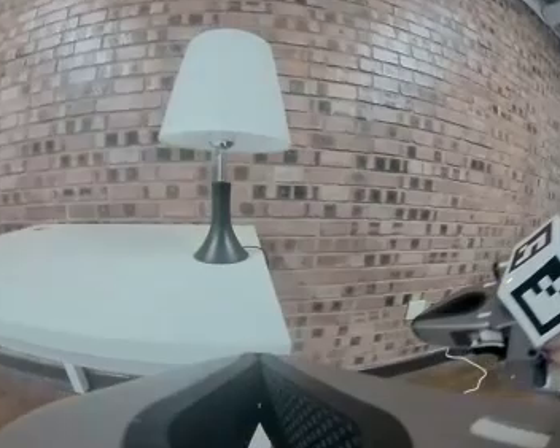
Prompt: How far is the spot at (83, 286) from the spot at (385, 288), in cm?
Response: approx. 99 centimetres

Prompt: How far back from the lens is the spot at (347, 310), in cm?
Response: approx. 92 centimetres

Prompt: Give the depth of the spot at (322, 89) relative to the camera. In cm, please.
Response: approx. 77 centimetres

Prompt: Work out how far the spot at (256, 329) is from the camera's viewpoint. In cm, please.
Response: approx. 21 centimetres

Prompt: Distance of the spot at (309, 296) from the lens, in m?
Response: approx. 0.87 metres

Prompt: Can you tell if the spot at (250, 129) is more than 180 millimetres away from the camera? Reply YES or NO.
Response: YES

